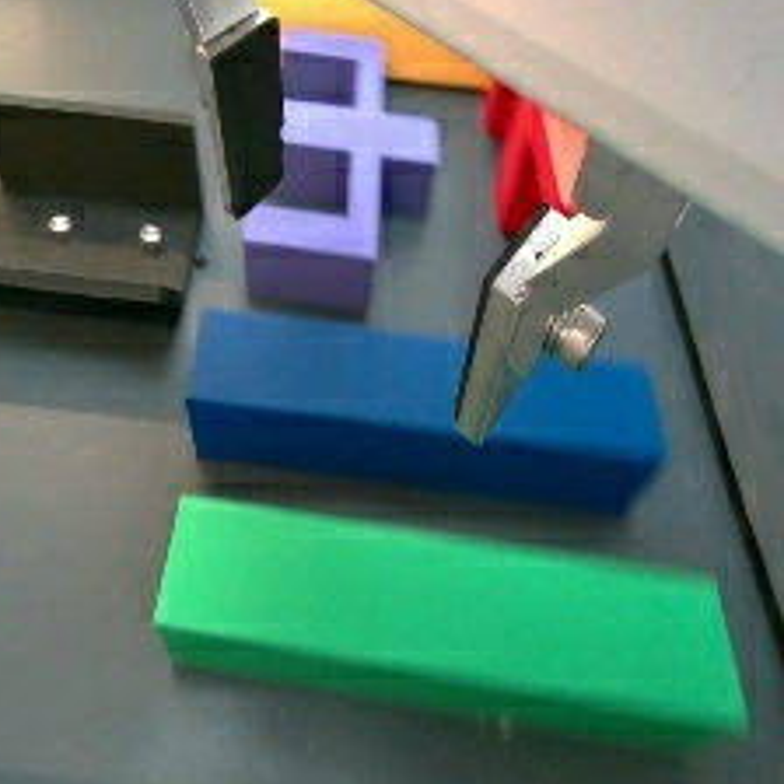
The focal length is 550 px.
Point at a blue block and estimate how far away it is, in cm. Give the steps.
Pixel: (274, 390)
Opposite edges: (189, 380), (664, 443)
Span in the image = √((664 − 189)² + (443 − 380)²) = 479 px
True span ≈ 19.8 cm
Distance from the camera = focal length × true span ÷ span in the image = 550 × 19.8 ÷ 479 = 22.7 cm
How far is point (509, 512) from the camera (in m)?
0.25
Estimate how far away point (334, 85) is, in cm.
36.2
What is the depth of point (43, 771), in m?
0.19
